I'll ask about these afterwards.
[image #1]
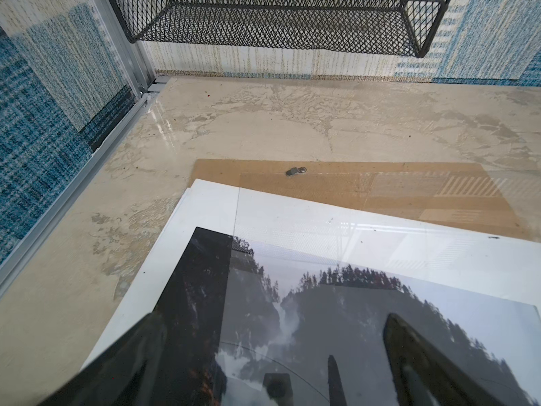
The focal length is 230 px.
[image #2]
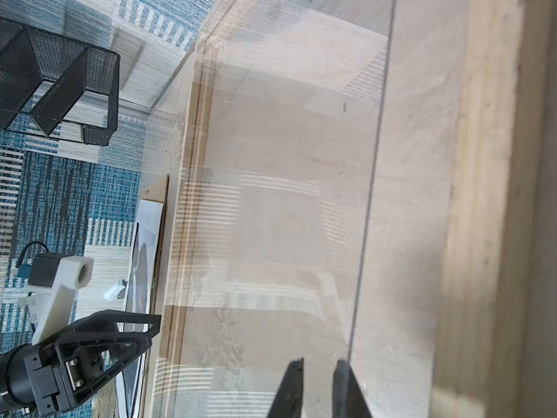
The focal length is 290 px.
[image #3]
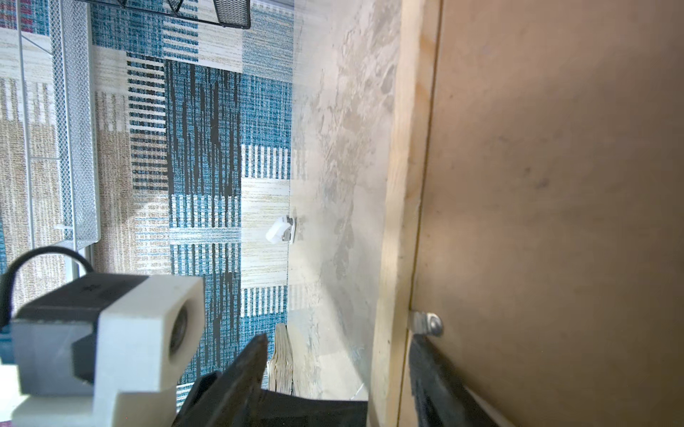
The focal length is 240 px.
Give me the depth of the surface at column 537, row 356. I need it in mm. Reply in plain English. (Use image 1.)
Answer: I'd say 142 mm.
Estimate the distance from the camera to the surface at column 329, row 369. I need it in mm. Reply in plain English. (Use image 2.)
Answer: Maybe 134 mm.
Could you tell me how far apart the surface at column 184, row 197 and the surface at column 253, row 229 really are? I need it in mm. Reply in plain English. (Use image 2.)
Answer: Around 158 mm.
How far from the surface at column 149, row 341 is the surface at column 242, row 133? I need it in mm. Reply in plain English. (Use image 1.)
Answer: About 234 mm apart.
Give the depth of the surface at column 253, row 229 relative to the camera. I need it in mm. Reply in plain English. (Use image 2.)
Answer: About 218 mm from the camera.
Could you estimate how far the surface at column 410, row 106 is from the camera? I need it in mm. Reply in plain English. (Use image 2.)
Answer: It's roughly 111 mm from the lens.
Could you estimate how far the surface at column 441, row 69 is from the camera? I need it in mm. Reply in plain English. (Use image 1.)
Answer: Somewhere near 361 mm.
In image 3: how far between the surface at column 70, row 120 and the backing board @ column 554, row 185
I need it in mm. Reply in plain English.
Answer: ~648 mm
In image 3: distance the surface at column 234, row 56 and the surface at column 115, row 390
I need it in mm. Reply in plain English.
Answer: The distance is about 591 mm.
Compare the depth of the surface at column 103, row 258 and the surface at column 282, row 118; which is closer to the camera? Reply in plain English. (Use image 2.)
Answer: The closer one is the surface at column 282, row 118.
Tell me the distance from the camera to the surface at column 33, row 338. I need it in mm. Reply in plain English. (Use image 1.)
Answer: That's 158 mm.
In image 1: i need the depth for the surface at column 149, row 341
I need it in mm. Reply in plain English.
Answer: It's roughly 89 mm from the lens.
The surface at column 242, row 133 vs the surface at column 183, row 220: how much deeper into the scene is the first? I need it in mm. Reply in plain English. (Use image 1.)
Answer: 79 mm farther.
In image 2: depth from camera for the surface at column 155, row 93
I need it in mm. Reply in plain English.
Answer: I'd say 771 mm.
